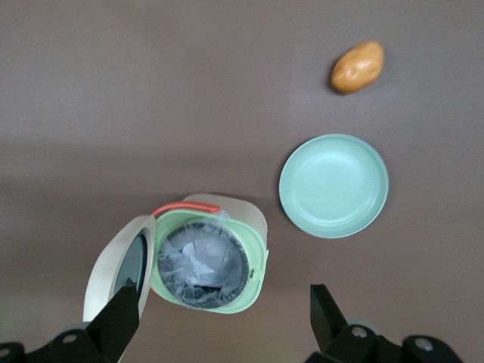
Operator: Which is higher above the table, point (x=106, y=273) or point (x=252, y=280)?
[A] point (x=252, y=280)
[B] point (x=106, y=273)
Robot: B
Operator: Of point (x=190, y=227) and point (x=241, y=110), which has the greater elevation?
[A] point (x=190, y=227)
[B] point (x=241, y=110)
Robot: A
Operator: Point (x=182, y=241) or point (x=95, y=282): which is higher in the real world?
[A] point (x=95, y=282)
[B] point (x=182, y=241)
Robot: A
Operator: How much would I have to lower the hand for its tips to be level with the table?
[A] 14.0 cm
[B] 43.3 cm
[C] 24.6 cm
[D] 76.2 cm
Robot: B
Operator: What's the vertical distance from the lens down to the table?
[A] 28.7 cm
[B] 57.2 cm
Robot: B
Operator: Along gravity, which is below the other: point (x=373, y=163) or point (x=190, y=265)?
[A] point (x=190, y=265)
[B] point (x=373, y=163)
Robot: B
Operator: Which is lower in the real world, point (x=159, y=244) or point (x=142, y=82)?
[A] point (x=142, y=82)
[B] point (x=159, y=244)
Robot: A
